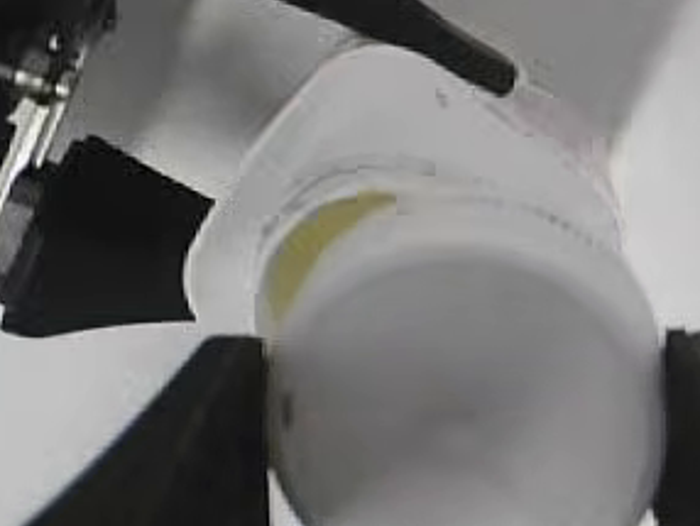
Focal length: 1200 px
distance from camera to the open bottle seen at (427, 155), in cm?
Roughly 17.2 centimeters

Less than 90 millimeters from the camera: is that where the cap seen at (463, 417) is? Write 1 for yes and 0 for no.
0

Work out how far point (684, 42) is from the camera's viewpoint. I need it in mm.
Roughly 261 millimeters

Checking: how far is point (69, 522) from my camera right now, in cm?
Roughly 8.8 centimeters

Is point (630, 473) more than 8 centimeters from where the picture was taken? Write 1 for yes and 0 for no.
1

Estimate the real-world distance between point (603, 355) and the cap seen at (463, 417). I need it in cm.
Roughly 1.5 centimeters

